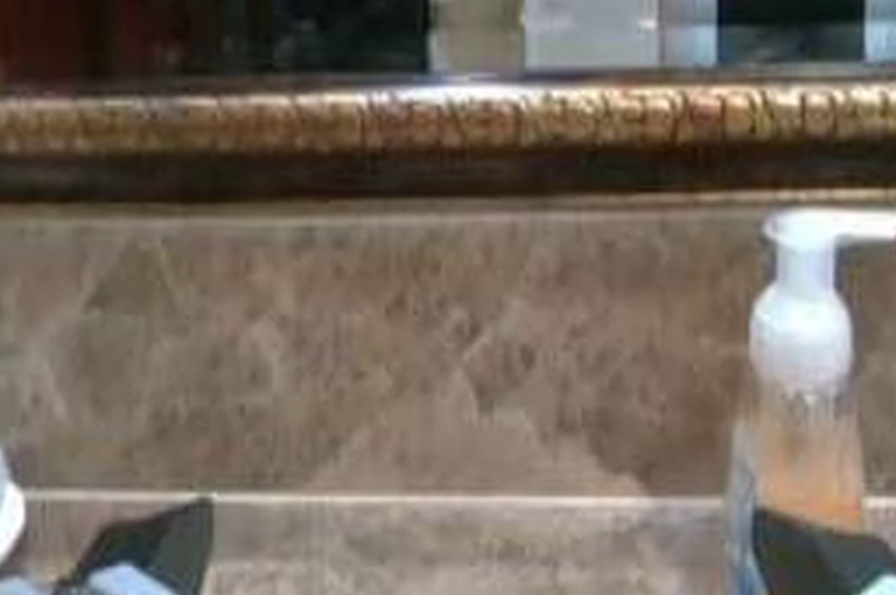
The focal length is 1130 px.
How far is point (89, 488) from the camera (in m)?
0.547
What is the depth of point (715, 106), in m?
0.482
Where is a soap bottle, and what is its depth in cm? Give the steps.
Pixel: (799, 453)
Opposite edges: (735, 425), (860, 441)
Apparent size = √((860 − 735)² + (441 − 425)²) = 126 px
Real size ≈ 4.4 cm
Depth = focal length × real size / apparent size = 1130 × 4.4 / 126 = 39.5 cm
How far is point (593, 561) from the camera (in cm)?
48.7
